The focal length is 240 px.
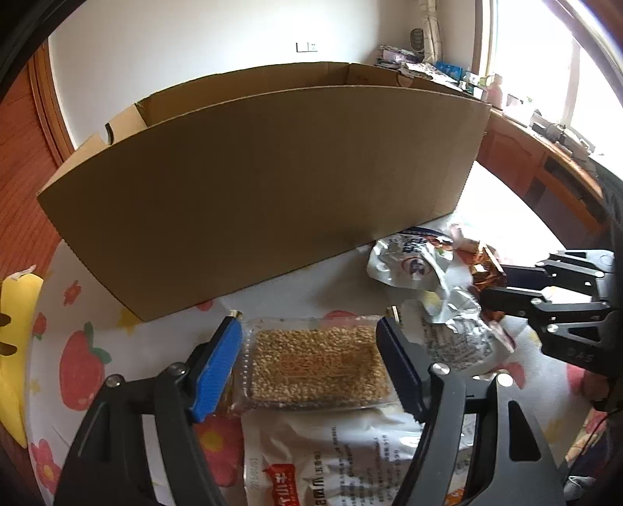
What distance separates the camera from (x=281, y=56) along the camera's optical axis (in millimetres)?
1267

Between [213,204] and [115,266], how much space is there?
2.68 inches

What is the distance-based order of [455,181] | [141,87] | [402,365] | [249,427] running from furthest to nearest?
1. [141,87]
2. [455,181]
3. [249,427]
4. [402,365]

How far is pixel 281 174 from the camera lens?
0.107 m

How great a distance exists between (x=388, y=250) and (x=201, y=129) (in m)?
0.136

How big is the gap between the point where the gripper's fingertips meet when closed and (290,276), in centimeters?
4.7

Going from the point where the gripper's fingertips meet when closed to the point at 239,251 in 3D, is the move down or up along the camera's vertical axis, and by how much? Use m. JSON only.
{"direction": "up", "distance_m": 0.039}

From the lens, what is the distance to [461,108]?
0.372ft

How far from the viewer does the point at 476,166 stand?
298 mm

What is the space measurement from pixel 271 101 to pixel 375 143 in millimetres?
62

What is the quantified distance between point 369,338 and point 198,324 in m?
0.110

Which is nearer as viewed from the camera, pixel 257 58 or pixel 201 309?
pixel 201 309

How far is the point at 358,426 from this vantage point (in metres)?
0.097

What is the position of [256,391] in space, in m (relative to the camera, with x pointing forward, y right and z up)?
(0.104, -0.027, -0.066)

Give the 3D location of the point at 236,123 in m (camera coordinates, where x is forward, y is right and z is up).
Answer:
(0.079, -0.029, 0.052)

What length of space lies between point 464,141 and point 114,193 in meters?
0.221

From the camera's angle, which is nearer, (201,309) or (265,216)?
(265,216)

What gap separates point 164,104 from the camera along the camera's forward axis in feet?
0.679

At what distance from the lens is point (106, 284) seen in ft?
0.339

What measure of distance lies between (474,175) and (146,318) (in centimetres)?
41.6

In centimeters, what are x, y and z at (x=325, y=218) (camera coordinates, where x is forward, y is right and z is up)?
(14.3, 0.9, 2.4)

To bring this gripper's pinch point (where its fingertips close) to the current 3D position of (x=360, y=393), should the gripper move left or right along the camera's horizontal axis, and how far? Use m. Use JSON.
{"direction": "right", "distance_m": 0.025}

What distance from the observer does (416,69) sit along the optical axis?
3.696ft

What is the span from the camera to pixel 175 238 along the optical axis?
0.107 metres

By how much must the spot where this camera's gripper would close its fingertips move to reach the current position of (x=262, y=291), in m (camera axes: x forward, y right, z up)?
(0.031, -0.032, 0.012)

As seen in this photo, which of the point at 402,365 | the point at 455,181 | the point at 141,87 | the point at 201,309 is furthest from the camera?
the point at 141,87

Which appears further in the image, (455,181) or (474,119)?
(455,181)
